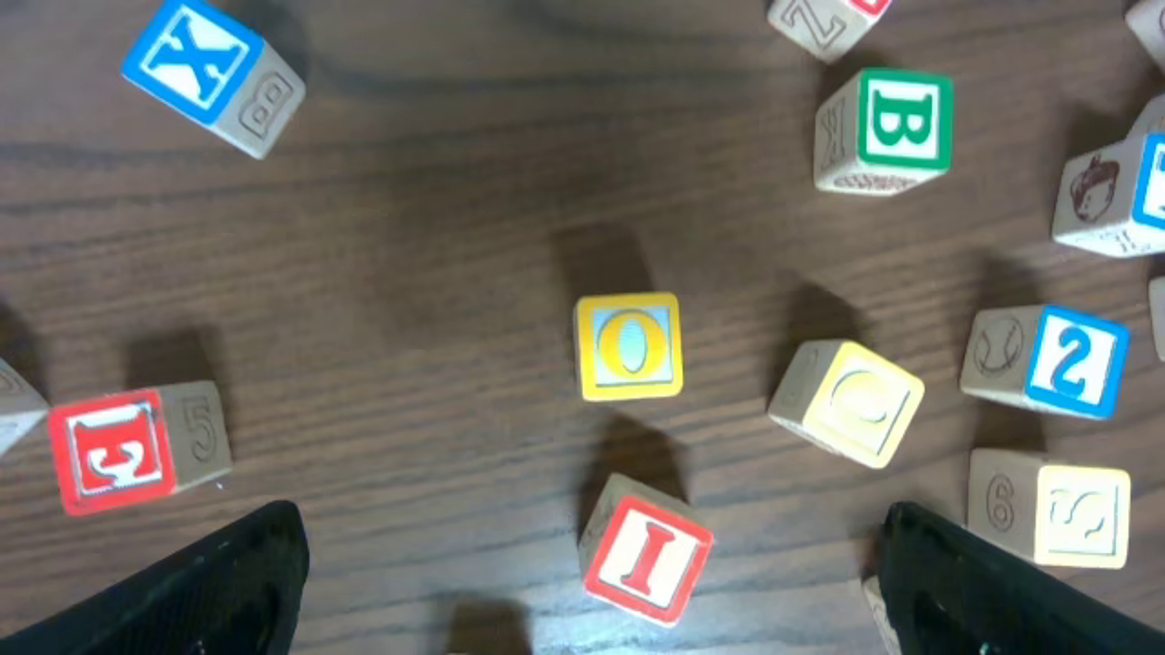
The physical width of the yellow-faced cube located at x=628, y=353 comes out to 1.2 inches.
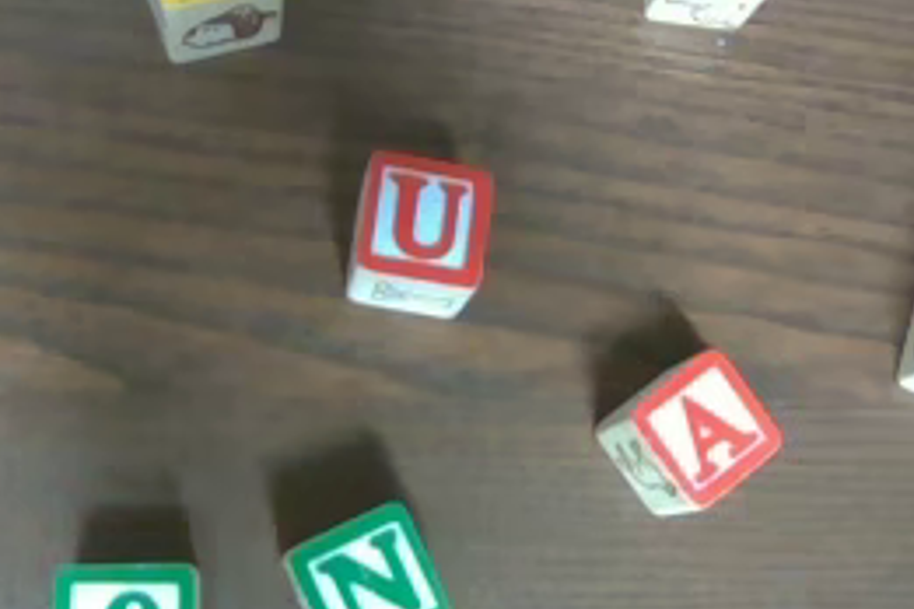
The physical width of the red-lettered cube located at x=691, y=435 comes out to 1.4 inches.
